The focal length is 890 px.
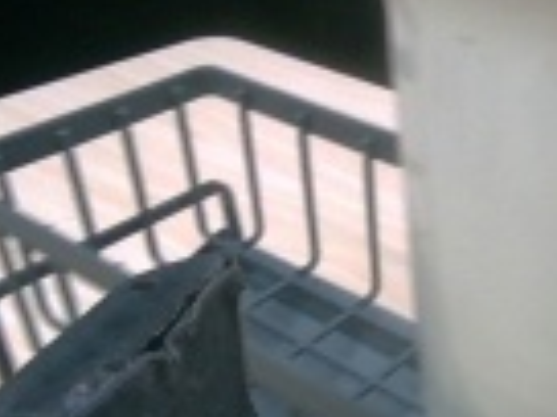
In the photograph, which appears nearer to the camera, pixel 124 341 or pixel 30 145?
pixel 124 341

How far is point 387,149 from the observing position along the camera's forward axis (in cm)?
26.8

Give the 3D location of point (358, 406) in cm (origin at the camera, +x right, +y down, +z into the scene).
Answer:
(1.4, 3.5, 15.9)

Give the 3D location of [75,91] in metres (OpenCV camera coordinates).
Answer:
(-0.113, -0.068, 0.569)

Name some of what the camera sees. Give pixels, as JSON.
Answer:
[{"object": "basket", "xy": [153, 177]}]

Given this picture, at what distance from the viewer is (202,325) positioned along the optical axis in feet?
0.294

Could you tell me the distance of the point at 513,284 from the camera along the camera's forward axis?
0.396ft

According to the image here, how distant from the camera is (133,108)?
29.1 cm

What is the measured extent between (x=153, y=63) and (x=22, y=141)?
337mm

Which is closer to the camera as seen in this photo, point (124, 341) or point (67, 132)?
point (124, 341)

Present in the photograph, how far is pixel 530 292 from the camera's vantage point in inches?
4.69

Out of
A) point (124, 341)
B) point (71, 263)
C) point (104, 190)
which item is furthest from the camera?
point (104, 190)

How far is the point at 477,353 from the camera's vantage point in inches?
5.26

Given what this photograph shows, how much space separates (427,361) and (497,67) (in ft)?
0.212

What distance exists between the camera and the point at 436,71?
0.118 m

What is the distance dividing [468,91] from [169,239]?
1.024 feet

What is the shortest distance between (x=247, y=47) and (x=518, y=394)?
507mm

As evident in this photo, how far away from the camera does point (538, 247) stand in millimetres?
115
